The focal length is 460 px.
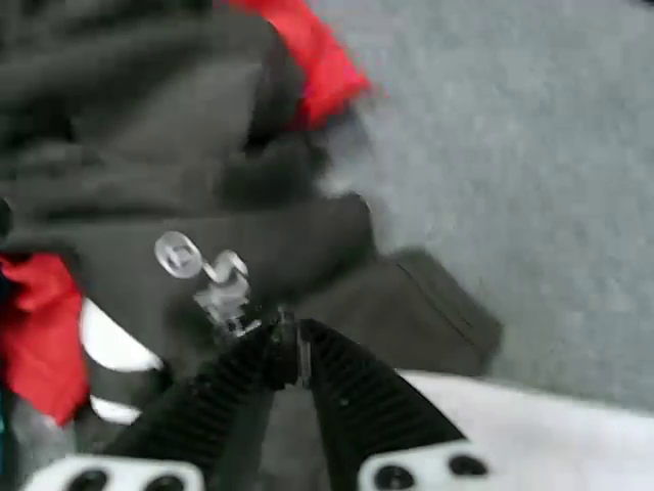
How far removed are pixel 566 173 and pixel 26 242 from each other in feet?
0.837

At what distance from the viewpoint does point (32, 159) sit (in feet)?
0.559

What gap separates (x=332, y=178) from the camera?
0.760 ft

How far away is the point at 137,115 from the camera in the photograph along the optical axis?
0.181 meters

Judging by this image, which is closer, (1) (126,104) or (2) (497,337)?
(1) (126,104)

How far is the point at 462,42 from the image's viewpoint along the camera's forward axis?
0.264 m

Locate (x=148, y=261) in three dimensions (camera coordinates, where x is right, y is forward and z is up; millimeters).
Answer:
(-57, 160, -7)

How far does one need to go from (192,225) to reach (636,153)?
0.242 m

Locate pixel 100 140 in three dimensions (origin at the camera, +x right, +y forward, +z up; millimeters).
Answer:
(-82, 178, 38)

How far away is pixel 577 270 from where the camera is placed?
0.762 ft

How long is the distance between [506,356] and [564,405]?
3.3 centimetres

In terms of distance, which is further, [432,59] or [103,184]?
[432,59]

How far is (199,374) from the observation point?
0.334ft

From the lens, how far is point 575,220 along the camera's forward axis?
24.0 centimetres

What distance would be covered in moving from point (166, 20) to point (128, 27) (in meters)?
0.014

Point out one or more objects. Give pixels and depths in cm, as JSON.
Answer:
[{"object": "dark shirt", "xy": [205, 153], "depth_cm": 17.6}]

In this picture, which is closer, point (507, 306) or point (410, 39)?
point (507, 306)

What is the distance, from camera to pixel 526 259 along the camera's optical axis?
231 mm
